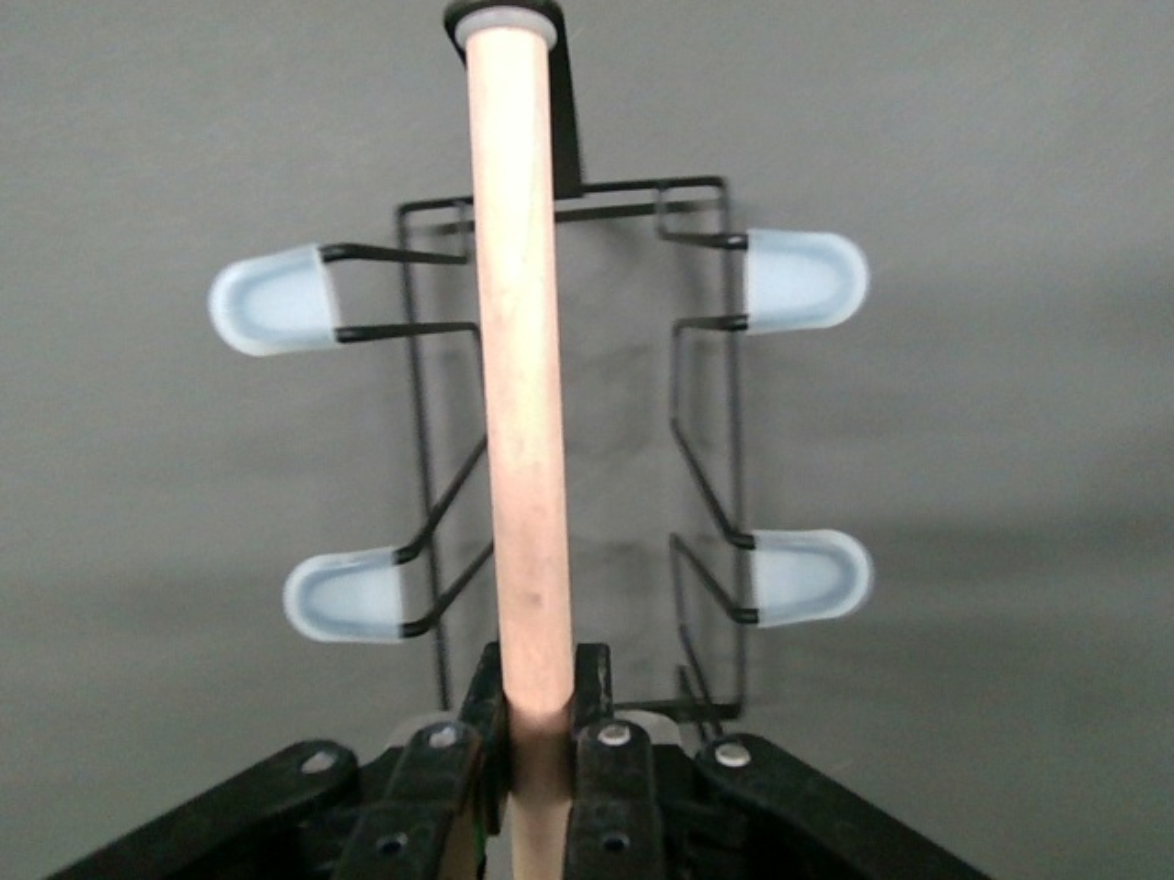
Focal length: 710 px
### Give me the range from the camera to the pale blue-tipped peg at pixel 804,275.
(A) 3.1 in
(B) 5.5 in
B

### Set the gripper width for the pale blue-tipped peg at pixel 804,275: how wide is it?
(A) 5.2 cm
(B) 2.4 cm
B

